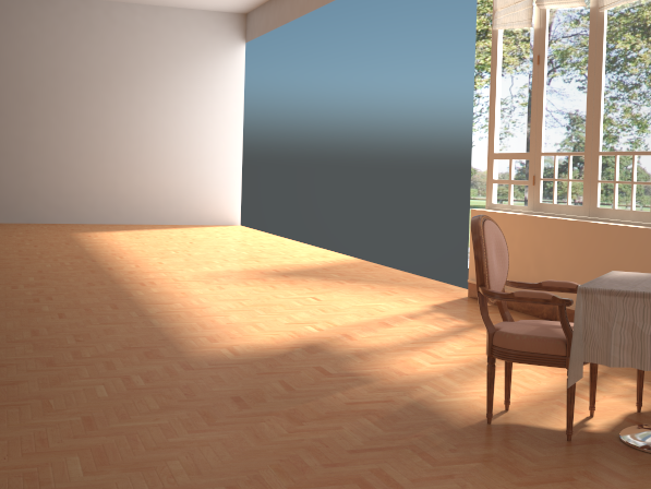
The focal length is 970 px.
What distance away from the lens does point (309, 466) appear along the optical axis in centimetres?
369

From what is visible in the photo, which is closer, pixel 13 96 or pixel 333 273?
pixel 333 273

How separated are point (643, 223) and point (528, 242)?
1338mm

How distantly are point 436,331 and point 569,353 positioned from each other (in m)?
2.80

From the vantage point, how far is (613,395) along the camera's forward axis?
493 centimetres

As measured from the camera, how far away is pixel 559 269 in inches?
286

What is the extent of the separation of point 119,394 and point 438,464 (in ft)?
5.84

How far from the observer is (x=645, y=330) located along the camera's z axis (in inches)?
147

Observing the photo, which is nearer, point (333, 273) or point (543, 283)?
point (543, 283)

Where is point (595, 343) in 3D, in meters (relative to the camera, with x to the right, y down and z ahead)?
(1.09, 0.40, 3.83)

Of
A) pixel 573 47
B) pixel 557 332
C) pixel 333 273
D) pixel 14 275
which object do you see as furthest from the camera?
pixel 333 273

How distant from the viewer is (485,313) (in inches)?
170

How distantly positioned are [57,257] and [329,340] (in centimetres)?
601

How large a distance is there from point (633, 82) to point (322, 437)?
386 cm

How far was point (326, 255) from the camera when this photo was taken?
12561 millimetres

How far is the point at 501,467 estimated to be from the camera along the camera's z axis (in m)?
3.70

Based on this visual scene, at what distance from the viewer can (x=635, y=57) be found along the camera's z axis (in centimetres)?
660

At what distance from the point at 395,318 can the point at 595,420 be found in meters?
3.07

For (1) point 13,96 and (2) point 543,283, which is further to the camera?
(1) point 13,96

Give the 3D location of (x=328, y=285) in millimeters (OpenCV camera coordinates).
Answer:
(37, 392, 9390)

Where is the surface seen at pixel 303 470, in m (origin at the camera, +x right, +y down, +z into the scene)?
(-0.08, 0.84, 3.64)

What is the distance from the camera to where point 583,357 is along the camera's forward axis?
12.7 feet

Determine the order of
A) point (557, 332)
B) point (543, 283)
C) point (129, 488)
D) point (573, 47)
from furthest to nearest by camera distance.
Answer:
point (573, 47), point (543, 283), point (557, 332), point (129, 488)
